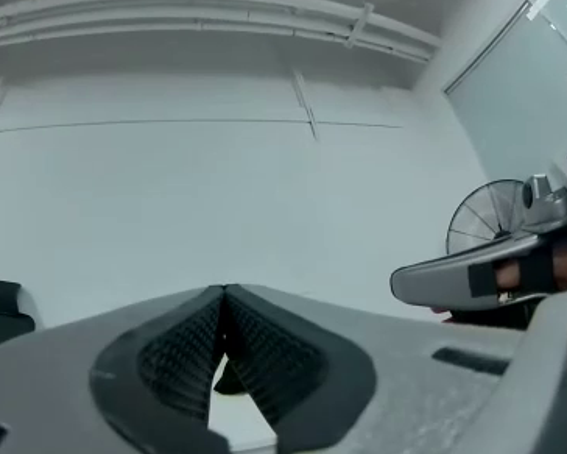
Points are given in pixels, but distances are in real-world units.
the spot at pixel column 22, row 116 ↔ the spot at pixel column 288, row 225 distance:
7 feet
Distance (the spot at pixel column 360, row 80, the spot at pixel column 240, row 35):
4 feet
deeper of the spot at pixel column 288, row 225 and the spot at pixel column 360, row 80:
the spot at pixel column 360, row 80
